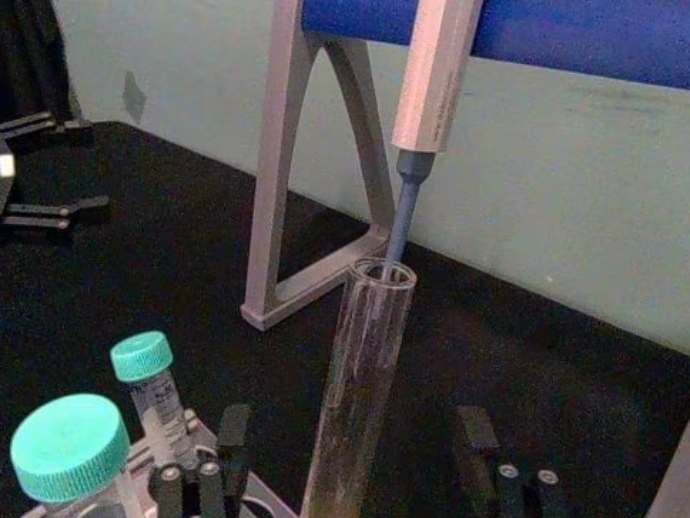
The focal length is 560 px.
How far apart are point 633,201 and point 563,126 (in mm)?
67

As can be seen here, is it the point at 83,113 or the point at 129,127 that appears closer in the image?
the point at 129,127

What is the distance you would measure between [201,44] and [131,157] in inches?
7.07

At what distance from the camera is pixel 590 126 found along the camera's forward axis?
1.208 feet

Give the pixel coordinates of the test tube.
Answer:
[359, 391]

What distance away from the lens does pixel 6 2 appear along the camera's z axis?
80.1cm

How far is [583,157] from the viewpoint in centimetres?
38.0

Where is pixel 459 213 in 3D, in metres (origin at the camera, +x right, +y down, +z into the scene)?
(0.095, -0.038, 0.470)

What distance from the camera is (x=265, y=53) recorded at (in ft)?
1.842

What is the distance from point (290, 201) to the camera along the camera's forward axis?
0.594m

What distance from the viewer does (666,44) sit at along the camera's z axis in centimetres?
21.2

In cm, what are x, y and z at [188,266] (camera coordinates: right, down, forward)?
(-13.7, 0.6, 48.9)

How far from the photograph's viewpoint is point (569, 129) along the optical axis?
1.242ft

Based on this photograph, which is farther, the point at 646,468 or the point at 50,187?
the point at 50,187

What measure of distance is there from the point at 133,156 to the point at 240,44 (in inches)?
9.10

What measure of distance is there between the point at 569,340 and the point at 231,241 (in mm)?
302

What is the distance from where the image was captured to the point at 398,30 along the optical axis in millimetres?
292

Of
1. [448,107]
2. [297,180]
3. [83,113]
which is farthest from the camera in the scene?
[83,113]
